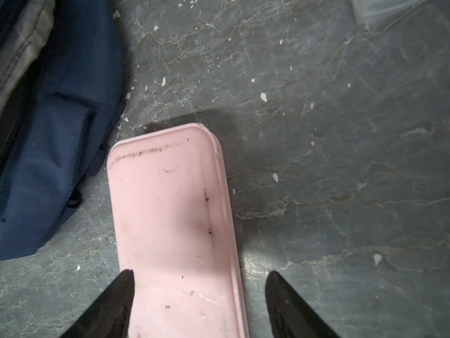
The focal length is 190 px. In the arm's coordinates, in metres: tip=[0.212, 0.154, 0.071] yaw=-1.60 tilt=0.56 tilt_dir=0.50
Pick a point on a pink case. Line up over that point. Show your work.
Pink case: at (167, 182)
Spot straight below the gripper: (213, 253)
Gap right in the picture ≈ -0.032 m
Gap up in the picture ≈ 0.043 m
Picture right, in the arm's axes = (cos(yaw), sin(yaw)) = (cos(-1.60), sin(-1.60)) = (-0.029, -1.000)
Picture up, in the arm's axes = (-sin(yaw), cos(yaw)) = (1.000, -0.029)
Move = gap right × picture right + gap up × picture up = -0.032 × (-0.029, -1.000) + 0.043 × (1.000, -0.029) = (0.044, 0.031) m
New position = tip + move = (0.212, 0.154) + (0.044, 0.031) = (0.256, 0.185) m
Distance to move = √(0.044² + 0.031²) = 0.054 m
Already lined up (within 0.02 m)? 0.054 ≥ 0.02, so no
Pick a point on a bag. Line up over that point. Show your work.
Bag: at (54, 128)
Spot straight below the gripper: (213, 253)
Gap right in the picture ≈ -0.124 m
Gap up in the picture ≈ 0.082 m
Picture right, in the arm's axes = (cos(yaw), sin(yaw)) = (cos(-1.60), sin(-1.60)) = (-0.029, -1.000)
Picture up, in the arm's axes = (-sin(yaw), cos(yaw)) = (1.000, -0.029)
Move = gap right × picture right + gap up × picture up = -0.124 × (-0.029, -1.000) + 0.082 × (1.000, -0.029) = (0.086, 0.122) m
New position = tip + move = (0.212, 0.154) + (0.086, 0.122) = (0.298, 0.276) m
Distance to move = √(0.086² + 0.122²) = 0.149 m
Already lined up (within 0.02 m)? 0.149 ≥ 0.02, so no
